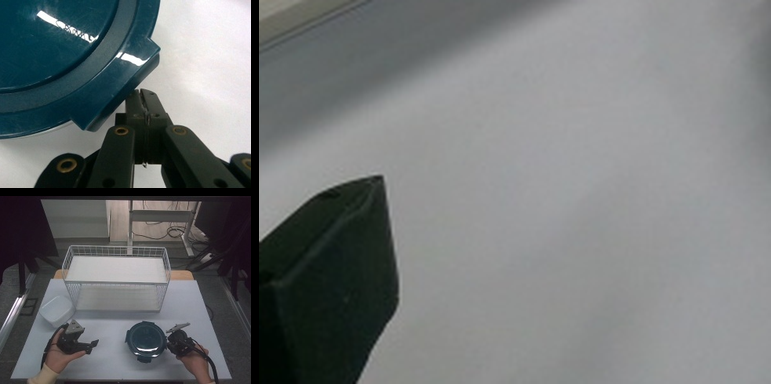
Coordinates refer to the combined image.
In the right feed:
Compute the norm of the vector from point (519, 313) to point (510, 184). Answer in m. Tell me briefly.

The direct distance between point (519, 313) and point (510, 184) works out to 0.049 metres.

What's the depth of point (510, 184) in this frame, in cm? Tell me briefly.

From where the picture was taken, point (510, 184) is about 20.4 centimetres away.

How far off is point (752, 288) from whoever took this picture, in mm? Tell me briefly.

Point (752, 288) is at a depth of 185 millimetres.

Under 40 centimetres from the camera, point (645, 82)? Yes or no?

yes

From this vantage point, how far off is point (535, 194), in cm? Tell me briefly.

Point (535, 194) sits 20.2 centimetres from the camera.

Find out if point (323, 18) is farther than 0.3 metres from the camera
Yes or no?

no

